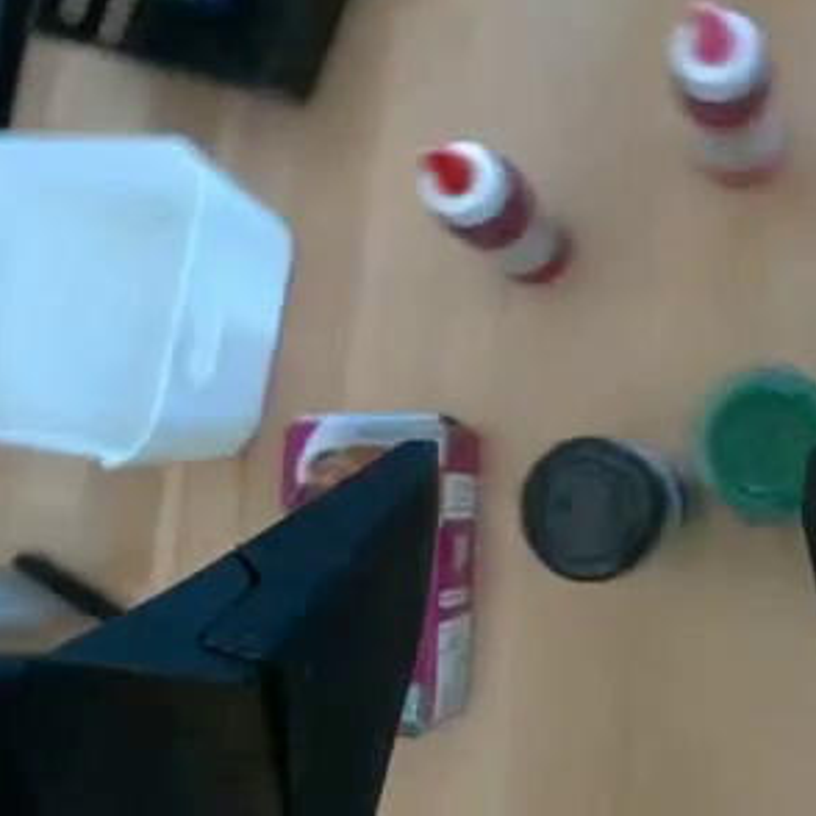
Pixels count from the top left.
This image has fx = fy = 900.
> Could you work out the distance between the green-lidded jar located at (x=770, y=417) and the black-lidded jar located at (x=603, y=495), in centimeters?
5.5 centimetres
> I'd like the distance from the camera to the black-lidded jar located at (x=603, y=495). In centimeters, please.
27.4 centimetres
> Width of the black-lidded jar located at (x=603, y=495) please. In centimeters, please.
4.6 centimetres
